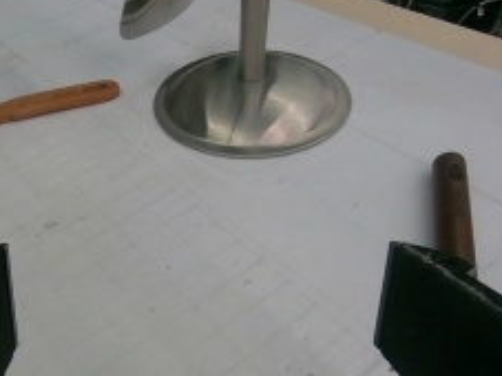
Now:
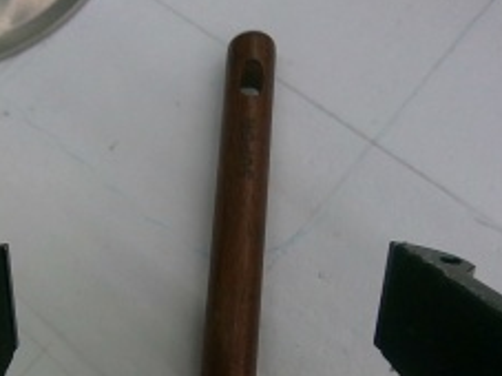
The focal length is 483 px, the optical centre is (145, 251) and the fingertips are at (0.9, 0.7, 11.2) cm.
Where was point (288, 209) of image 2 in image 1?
[484, 249]
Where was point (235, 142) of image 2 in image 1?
[448, 201]
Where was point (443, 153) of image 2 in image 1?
out of view
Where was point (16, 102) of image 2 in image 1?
[288, 177]
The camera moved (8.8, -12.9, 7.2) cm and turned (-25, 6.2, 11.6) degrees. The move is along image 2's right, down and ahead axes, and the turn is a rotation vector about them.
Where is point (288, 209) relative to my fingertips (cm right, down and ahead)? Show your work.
Match in image 1: (484, 249)
Lens distortion: small
Corrected for the turn = (484, 249) rotated by (25, -6.2, -11.6) degrees = (420, -38)
Shift in y = -38 − 209 = -247 px
Pixels from centre = -38 − 251 = -289 px
Depth = (focal length × move down − pixels from centre × move ahead) ÷ shift = (483 × (-12.9) − (-289) × 7.2) ÷ (-247) = (-6230.7 − (-2080.8)) ÷ (-247) = -4149.9 ÷ (-247) = 16.8 cm
Right of the camera = (x − centre x) × depth ÷ focal length = (288 − 145) × 16.8 ÷ 483 = 5.0 cm
Down from the camera = (y − centre y) × depth ÷ focal length = (209 − 251) × 16.8 ÷ 483 = -1.5 cm
From the fingertips = (right, down, depth) − fingertips = (5.0, -1.5, 16.8) − (0.9, 0.7, 11.2) = (4.1, -2.2, 5.6) cm
Between the fingers? no
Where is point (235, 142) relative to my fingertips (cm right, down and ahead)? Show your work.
Match in image 1: (448, 201)
Lens distortion: small
Corrected for the turn = (448, 201) rotated by (25, -6.2, -11.6) degrees = (386, -93)
Shift in y = -93 − 142 = -235 px
Pixels from centre = -93 − 251 = -344 px
Depth = (focal length × move down − pixels from centre × move ahead) ÷ shift = (483 × (-12.9) − (-344) × 7.2) ÷ (-235) = (-6230.7 − (-2476.8)) ÷ (-235) = -3753.9 ÷ (-235) = 16.0 cm
Right of the camera = (x − centre x) × depth ÷ focal length = (235 − 145) × 16.0 ÷ 483 = 3.0 cm
Down from the camera = (y − centre y) × depth ÷ focal length = (142 − 251) × 16.0 ÷ 483 = -3.6 cm
From the fingertips = (right, down, depth) − fingertips = (3.0, -3.6, 16.0) − (0.9, 0.7, 11.2) = (2.1, -4.3, 4.8) cm
Between the fingers? no
